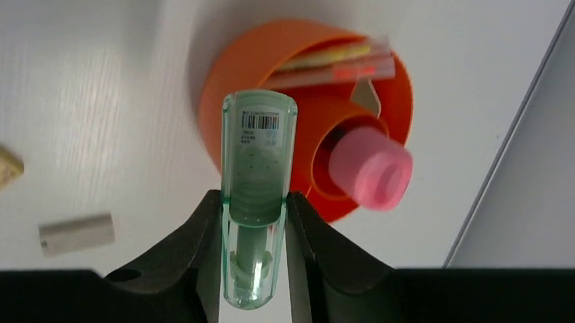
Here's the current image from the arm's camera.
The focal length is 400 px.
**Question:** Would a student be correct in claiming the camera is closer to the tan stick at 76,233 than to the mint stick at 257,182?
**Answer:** No.

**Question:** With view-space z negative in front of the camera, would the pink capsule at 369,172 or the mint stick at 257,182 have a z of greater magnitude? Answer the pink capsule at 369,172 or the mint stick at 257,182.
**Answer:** The pink capsule.

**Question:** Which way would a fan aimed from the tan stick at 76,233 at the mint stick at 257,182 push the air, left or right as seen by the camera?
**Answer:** Right.

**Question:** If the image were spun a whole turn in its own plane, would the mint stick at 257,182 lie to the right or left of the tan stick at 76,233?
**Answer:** Right.

